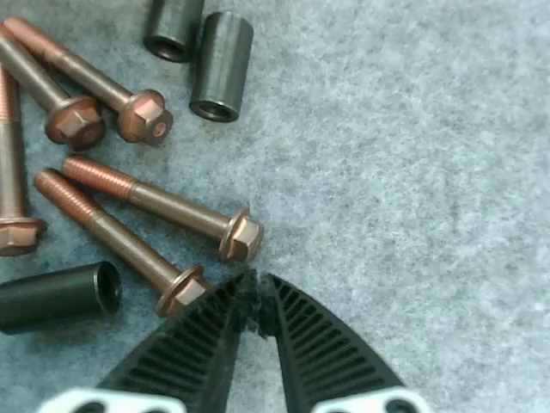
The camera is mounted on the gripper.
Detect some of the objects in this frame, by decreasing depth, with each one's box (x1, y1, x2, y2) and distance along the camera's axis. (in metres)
dark metal cylindrical sleeve: [144, 0, 204, 63], 0.138 m
dark metal cylindrical sleeve: [190, 12, 254, 122], 0.135 m
copper flange bolt: [0, 24, 105, 151], 0.128 m
copper flange bolt: [4, 17, 173, 145], 0.127 m
copper flange bolt: [0, 65, 46, 256], 0.125 m
copper flange bolt: [34, 169, 210, 317], 0.123 m
copper flange bolt: [63, 156, 264, 262], 0.123 m
dark metal cylindrical sleeve: [0, 262, 120, 335], 0.120 m

